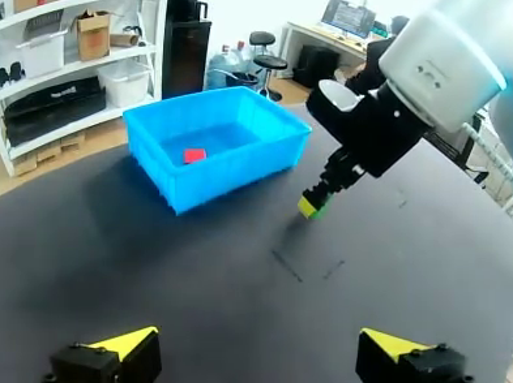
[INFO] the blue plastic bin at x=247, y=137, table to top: 74 mm
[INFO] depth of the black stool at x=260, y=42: 1969 mm
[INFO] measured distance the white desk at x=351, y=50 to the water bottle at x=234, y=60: 1050 mm
